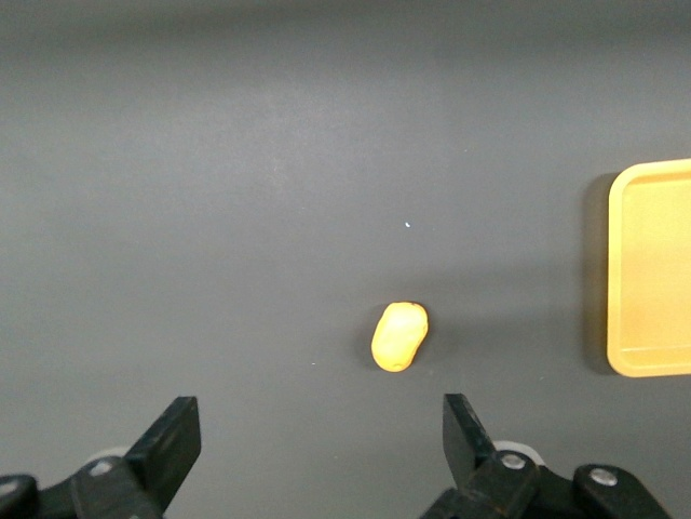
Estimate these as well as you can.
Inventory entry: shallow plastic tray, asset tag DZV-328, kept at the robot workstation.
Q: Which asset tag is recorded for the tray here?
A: The tray's asset tag is DZV-328.
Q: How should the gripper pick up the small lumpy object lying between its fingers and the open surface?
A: Gently, from both sides.
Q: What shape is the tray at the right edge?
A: It looks rectangular with rounded corners.
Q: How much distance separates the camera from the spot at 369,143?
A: The depth is 0.521 m.
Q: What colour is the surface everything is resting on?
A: The surface is grey.
